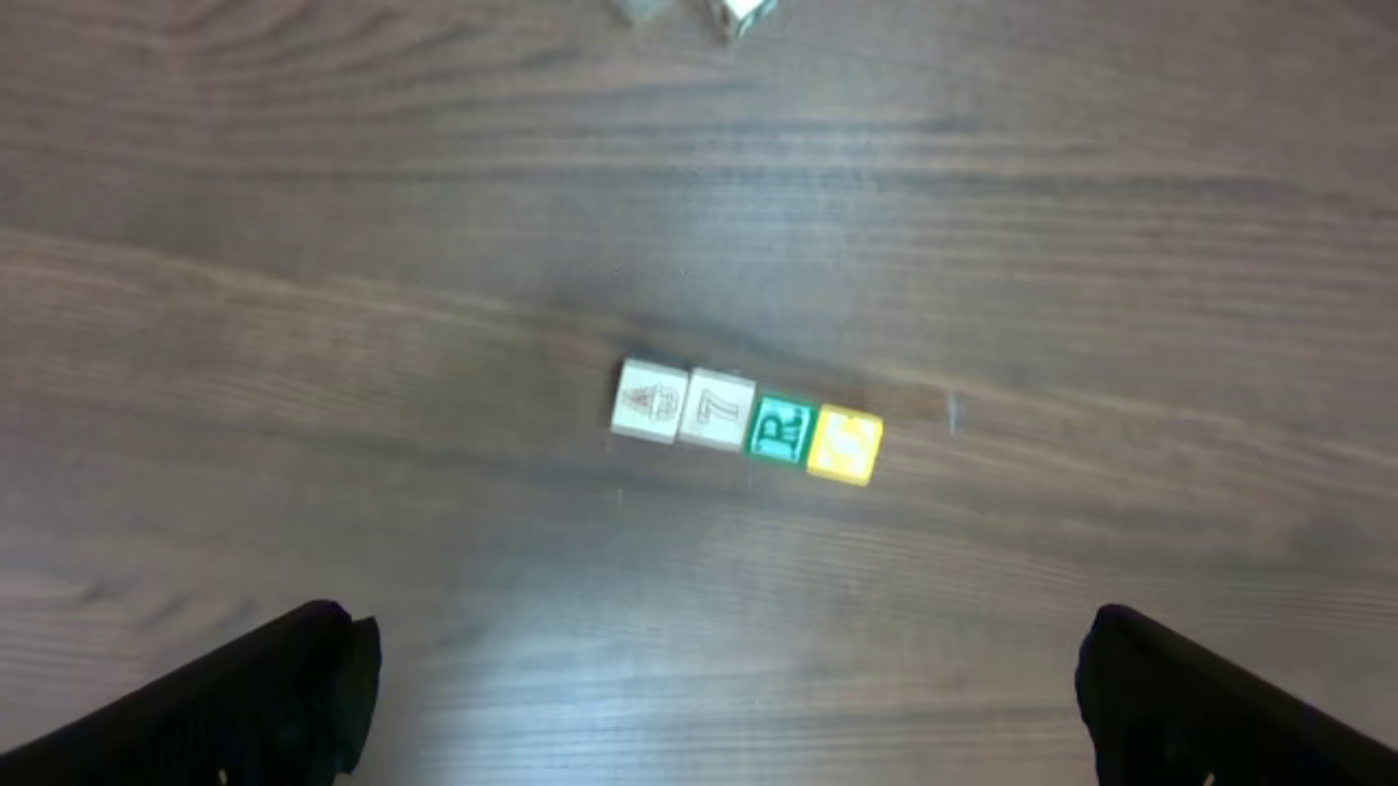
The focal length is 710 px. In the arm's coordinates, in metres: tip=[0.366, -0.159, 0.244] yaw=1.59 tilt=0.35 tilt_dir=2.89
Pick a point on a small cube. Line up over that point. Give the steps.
Small cube: at (652, 385)
Spot straight below the gripper: (651, 411)
Offset right in the picture ≈ 0.000 m
Offset up in the picture ≈ 0.012 m
Picture right, in the arm's axes = (cos(yaw), sin(yaw)) = (cos(1.59), sin(1.59)) = (-0.019, 1.000)
Picture up, in the arm's axes = (-sin(yaw), cos(yaw)) = (-1.000, -0.019)
Move = offset right × picture right + offset up × picture up = 0.000 × (-0.019, 1.000) + 0.012 × (-1.000, -0.019) = (-0.012, 0.000) m
New position = tip + move = (0.366, -0.159) + (-0.012, 0.000) = (0.354, -0.159) m
Length of the move = √((-0.012)² + 0.000²) = 0.012 m
Already lined up (within 0.02 m)? 0.012 < 0.02, so yes
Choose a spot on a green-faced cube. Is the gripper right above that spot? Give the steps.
Green-faced cube: at (783, 418)
Spot straight below the gripper: (651, 411)
Offset right in the picture ≈ 0.059 m
Offset up in the picture ≈ -0.003 m
Picture right, in the arm's axes = (cos(yaw), sin(yaw)) = (cos(1.59), sin(1.59)) = (-0.019, 1.000)
Picture up, in the arm's axes = (-sin(yaw), cos(yaw)) = (-1.000, -0.019)
Move = offset right × picture right + offset up × picture up = 0.059 × (-0.019, 1.000) + (-0.003) × (-1.000, -0.019) = (0.002, 0.059) m
New position = tip + move = (0.366, -0.159) + (0.002, 0.059) = (0.368, -0.100) m
Length of the move = √(0.002² + 0.059²) = 0.059 m
Lined up (within 0.02 m)? 0.059 ≥ 0.02, so no
